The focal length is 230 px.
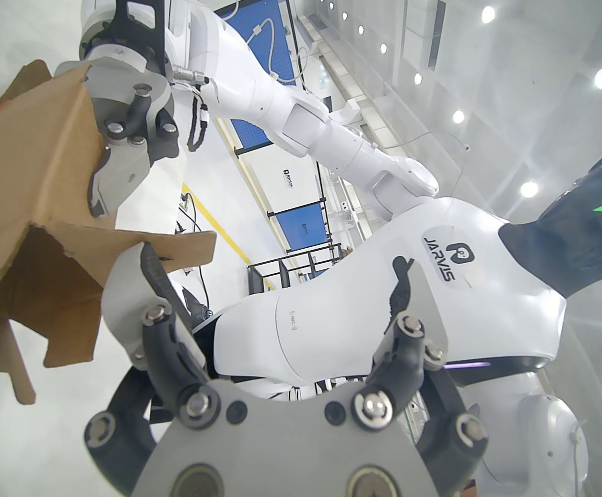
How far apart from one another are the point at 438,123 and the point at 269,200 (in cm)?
324.4

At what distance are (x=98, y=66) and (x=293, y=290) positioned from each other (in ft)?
1.483

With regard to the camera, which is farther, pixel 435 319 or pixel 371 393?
pixel 435 319

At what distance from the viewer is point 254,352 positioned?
472mm

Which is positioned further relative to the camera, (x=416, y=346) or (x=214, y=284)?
(x=214, y=284)

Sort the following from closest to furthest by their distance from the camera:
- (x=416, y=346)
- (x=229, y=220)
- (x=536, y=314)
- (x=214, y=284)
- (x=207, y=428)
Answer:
(x=207, y=428), (x=416, y=346), (x=536, y=314), (x=214, y=284), (x=229, y=220)

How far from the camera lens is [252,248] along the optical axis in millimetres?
2929

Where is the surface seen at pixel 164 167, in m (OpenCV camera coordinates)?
(-0.304, -0.180, 0.491)

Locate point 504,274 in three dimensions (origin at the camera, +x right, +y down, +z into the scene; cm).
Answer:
(27.3, 3.5, 30.8)

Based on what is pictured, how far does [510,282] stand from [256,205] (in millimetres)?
3655

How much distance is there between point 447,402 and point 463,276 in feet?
0.970

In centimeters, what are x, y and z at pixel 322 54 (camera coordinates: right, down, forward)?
(52.4, -463.5, 538.2)

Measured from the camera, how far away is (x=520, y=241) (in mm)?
337

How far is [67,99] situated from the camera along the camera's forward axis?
88 millimetres

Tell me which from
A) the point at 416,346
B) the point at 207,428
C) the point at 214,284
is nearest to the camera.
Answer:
the point at 207,428

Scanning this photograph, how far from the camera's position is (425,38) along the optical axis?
350.1cm

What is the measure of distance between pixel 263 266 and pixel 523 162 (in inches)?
143.70

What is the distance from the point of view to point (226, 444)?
51 mm

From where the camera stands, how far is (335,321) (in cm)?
42.5

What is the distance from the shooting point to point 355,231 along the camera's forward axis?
201.05 inches

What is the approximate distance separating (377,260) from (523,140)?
152.62 inches

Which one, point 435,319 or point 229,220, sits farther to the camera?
point 229,220

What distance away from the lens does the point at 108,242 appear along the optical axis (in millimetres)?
88
